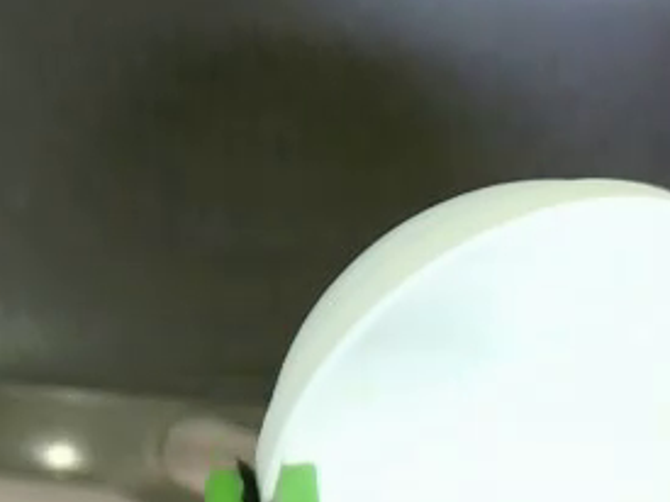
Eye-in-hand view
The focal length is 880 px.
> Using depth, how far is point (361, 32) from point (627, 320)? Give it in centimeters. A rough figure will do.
13
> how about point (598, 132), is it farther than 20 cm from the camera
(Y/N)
Y
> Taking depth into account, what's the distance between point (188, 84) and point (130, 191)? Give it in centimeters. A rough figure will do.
4
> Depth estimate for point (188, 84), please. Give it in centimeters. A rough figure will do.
25
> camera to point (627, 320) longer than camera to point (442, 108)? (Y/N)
N
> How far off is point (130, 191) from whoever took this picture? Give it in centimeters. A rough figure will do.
26
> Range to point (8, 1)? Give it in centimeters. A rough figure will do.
23
